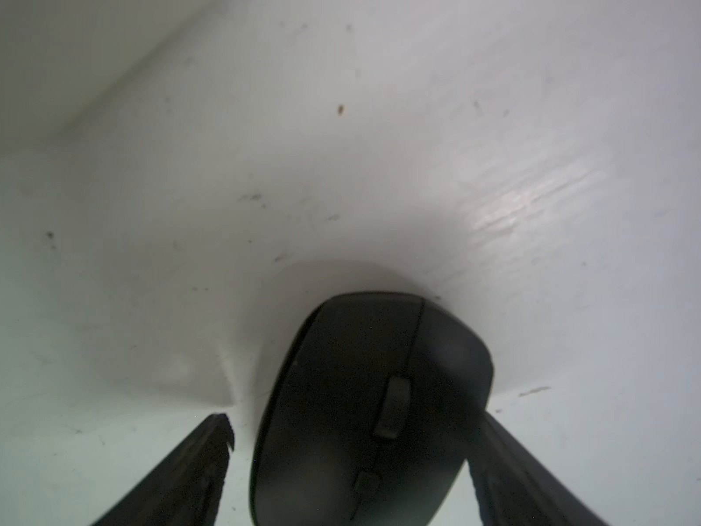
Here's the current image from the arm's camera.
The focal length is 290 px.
Input: Please tell me the depth of the black mouse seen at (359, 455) as seen from the camera.
a. 13.6 cm
b. 5.0 cm
c. 8.3 cm
d. 22.4 cm
Output: c
